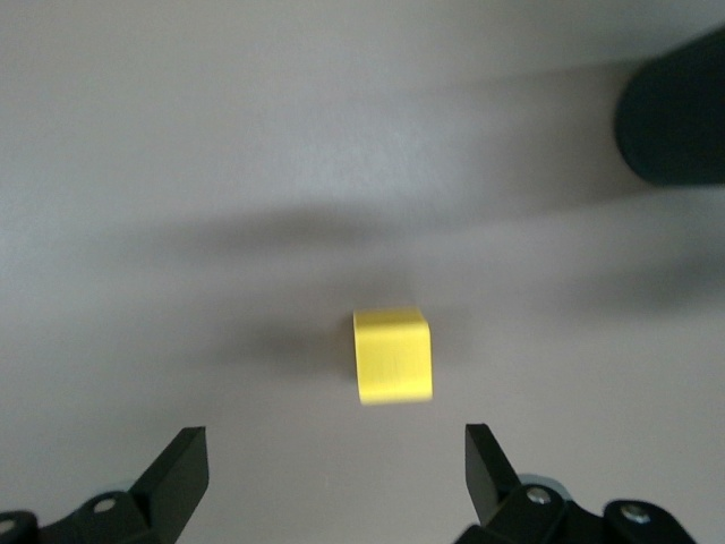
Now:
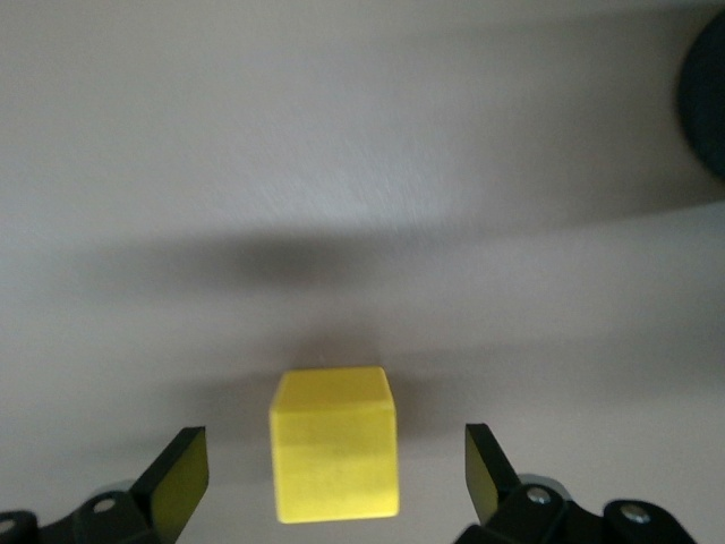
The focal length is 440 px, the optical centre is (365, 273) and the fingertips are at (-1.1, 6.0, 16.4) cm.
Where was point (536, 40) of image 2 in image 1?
[510, 89]
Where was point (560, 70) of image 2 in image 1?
[528, 109]
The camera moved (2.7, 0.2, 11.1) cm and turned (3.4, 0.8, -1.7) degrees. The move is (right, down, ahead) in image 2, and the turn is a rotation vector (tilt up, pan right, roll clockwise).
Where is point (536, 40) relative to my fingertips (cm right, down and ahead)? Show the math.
In image 1: (510, 89)
Lens distortion: small
Corrected for the turn = (510, 89) rotated by (-3.4, -0.8, 1.7) degrees = (505, 124)
Shift in y = 124 - 40 = 84 px
Pixels from centre = 124 - 273 = -149 px
Depth = (focal length * move down - pixels from centre * move ahead) / shift = (440 * 0.2 - (-149) * 11.1) / 84 = (88 - (-1653.9)) / 84 = 1741.9 / 84 = 20.7 cm
Right of the camera = (x - centre x) * depth / focal length = (536 - 365) * 20.7 / 440 = 8.0 cm
Down from the camera = (y - centre y) * depth / focal length = (40 - 273) * 20.7 / 440 = -11.0 cm
From the fingertips = (right, down, depth) - fingertips = (8.0, -11.0, 20.7) - (-1.1, 6.0, 16.4) = (9.1, -17.0, 4.3) cm
Would closing now pinch that exact spot? no
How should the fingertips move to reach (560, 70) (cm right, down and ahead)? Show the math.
In image 1: (528, 109)
Lens distortion: small
Corrected for the turn = (528, 109) rotated by (-3.4, -0.8, 1.7) degrees = (522, 144)
Shift in y = 144 - 70 = 74 px
Pixels from centre = 144 - 273 = -129 px
Depth = (focal length * move down - pixels from centre * move ahead) / shift = (440 * 0.2 - (-129) * 11.1) / 74 = (88 - (-1431.9)) / 74 = 1519.9 / 74 = 20.5 cm
Right of the camera: about 9.2 cm
Down from the camera: about -9.6 cm
From the fingertips = (right, down, depth) - fingertips = (9.2, -9.6, 20.5) - (-1.1, 6.0, 16.4) = (10.3, -15.6, 4.1) cm
Would closing now pinch that exact spot? no
